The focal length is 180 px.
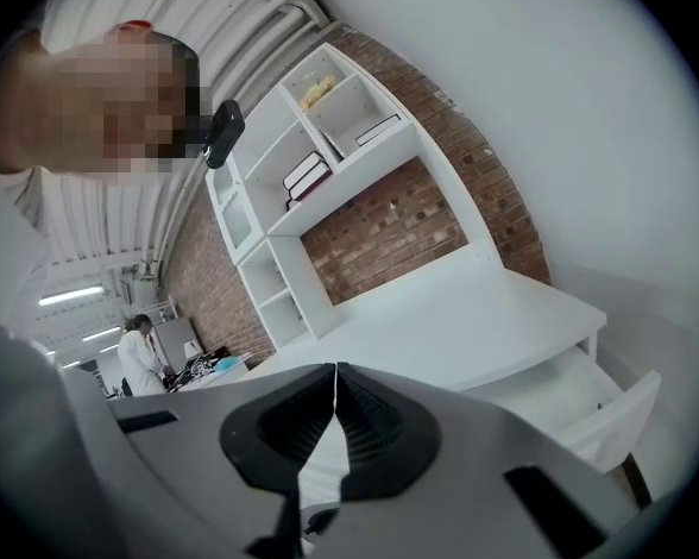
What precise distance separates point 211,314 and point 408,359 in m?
2.210

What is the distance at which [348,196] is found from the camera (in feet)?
2.540

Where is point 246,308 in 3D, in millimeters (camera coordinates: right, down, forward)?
(-874, 252, 1392)

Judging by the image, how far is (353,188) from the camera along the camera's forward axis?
71.2cm

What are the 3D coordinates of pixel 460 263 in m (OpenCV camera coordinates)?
(0.437, -0.062, 0.649)

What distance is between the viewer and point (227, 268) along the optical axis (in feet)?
4.592

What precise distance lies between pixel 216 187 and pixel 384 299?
1.101 m

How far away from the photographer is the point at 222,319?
1.607 metres

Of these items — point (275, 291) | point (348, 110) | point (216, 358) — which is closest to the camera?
point (348, 110)

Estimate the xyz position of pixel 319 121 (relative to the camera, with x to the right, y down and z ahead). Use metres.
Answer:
(-0.120, -0.666, 0.608)

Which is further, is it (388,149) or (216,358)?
(216,358)

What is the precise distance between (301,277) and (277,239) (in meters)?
0.206

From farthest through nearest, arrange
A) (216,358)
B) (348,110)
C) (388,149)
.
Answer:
(216,358) > (348,110) > (388,149)

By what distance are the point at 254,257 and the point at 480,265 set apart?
0.981 meters

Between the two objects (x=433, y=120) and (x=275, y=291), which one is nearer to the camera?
(x=433, y=120)

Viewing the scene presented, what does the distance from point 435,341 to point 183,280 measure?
2.902m

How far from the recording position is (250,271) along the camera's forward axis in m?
0.880

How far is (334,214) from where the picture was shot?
90.4cm

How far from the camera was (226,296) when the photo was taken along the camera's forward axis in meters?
1.493

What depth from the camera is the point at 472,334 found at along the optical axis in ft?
0.856

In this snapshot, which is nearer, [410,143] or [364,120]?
[410,143]

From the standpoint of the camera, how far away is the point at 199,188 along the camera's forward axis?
1.424m

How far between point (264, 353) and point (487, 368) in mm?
1629
